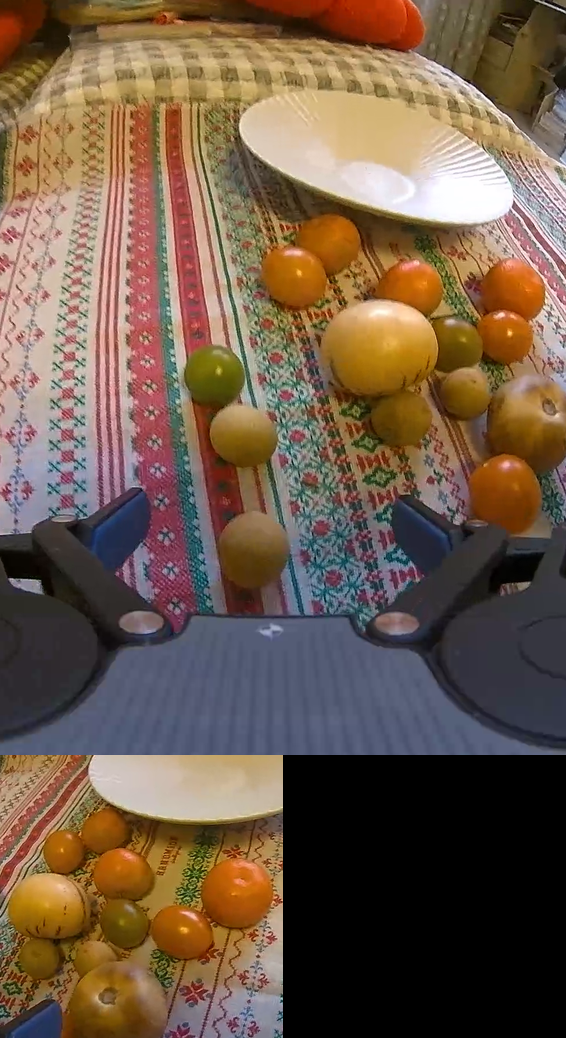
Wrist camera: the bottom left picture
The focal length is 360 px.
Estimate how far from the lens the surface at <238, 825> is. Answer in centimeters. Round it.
28 cm or so.
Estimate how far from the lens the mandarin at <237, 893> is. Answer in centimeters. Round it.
21 cm or so.
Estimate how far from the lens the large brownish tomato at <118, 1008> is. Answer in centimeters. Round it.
17 cm or so.
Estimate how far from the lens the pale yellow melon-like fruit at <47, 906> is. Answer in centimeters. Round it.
22 cm or so.
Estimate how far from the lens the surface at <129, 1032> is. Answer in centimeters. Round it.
17 cm or so.
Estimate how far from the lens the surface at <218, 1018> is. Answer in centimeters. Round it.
19 cm or so.
